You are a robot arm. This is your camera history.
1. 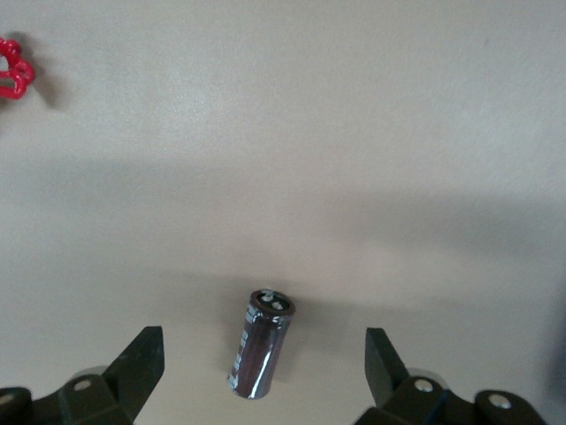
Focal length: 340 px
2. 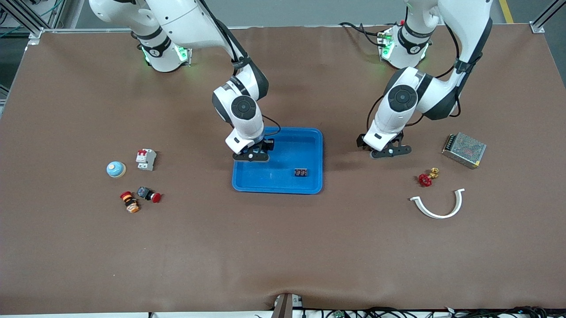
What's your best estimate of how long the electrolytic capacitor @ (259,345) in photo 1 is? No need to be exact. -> 7 cm.
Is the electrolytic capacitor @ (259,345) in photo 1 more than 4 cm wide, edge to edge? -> No.
